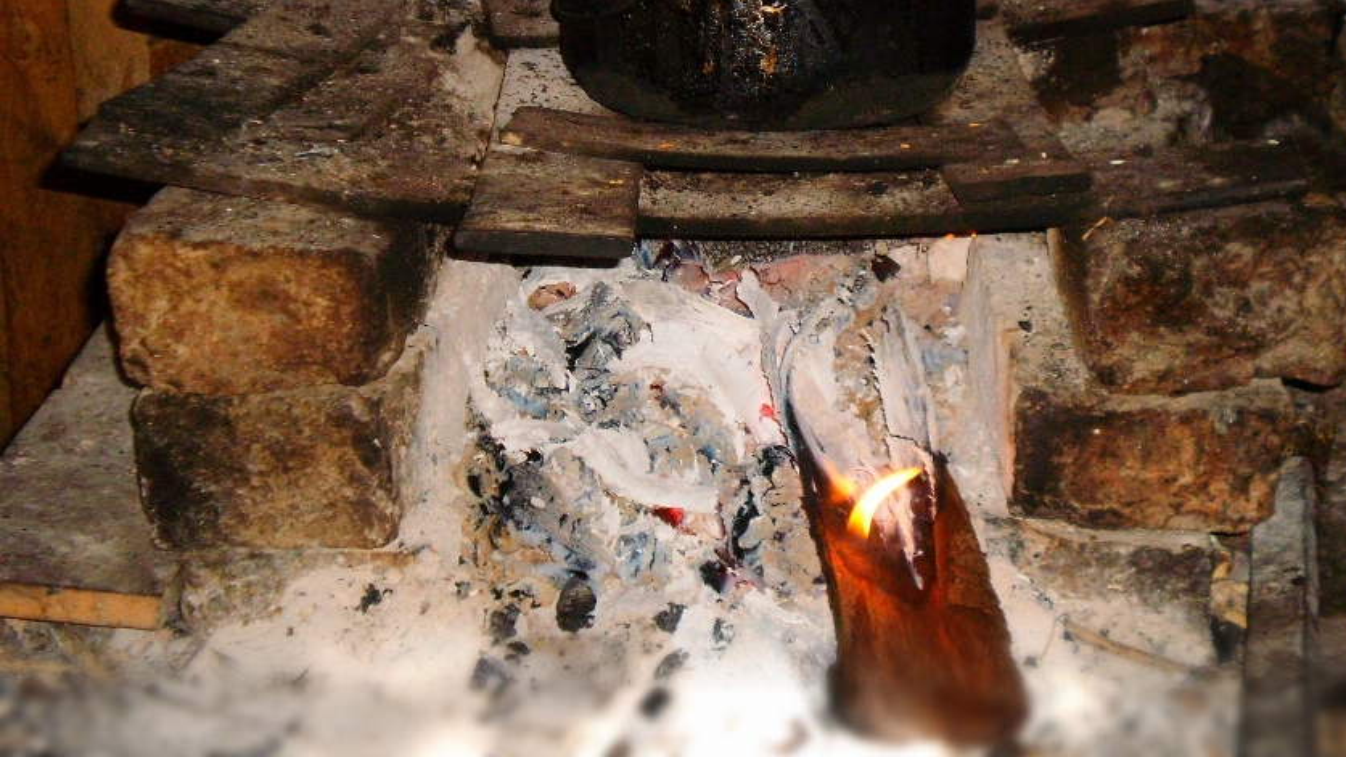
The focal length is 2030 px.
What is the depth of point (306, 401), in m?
1.238
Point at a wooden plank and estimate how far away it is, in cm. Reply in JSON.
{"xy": [761, 145], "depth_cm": 128.1}
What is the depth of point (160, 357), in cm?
122.5
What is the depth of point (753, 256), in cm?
154.7
